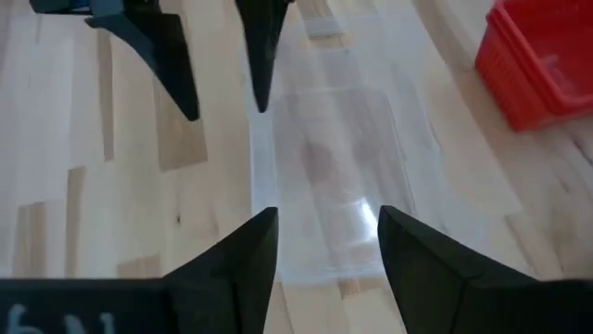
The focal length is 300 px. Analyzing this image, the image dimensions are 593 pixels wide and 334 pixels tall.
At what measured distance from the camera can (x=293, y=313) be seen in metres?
0.239

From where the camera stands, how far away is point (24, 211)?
27.7 centimetres

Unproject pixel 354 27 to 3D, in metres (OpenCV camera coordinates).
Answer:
(0.061, -0.165, 0.346)

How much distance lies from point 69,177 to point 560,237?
0.446m

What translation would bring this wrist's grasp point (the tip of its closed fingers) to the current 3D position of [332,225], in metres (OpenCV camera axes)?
(0.016, 0.029, 0.154)

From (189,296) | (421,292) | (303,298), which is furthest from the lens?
(303,298)

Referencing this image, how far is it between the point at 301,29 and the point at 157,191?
0.237m

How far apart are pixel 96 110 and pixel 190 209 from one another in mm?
157

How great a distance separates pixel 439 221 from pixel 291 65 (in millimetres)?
217

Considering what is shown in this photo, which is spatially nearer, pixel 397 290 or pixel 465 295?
pixel 465 295

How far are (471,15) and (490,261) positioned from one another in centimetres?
37.8

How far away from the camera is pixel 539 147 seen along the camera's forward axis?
284mm

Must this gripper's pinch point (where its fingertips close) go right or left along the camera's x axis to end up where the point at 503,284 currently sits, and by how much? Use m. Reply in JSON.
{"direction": "right", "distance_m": 0.028}

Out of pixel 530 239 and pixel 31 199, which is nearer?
pixel 530 239

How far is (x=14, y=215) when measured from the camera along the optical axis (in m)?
0.276

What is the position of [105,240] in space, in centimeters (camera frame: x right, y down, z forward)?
(-17.3, 6.2, 26.5)

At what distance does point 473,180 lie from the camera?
0.275 meters

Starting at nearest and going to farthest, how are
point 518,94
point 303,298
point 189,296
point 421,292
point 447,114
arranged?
point 189,296 < point 421,292 < point 303,298 < point 518,94 < point 447,114

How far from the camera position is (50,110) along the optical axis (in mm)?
317

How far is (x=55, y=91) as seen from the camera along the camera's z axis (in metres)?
0.326

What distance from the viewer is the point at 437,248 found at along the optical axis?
7.3 centimetres

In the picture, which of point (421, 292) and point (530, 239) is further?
point (530, 239)

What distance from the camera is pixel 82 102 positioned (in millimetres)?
320

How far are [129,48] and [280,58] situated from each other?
6.96 inches

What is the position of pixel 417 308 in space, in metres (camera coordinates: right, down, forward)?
(0.030, 0.036, 0.078)

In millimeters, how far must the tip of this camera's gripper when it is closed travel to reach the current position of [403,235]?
31

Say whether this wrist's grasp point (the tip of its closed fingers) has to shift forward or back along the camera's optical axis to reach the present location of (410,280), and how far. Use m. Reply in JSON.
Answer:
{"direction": "back", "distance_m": 0.027}
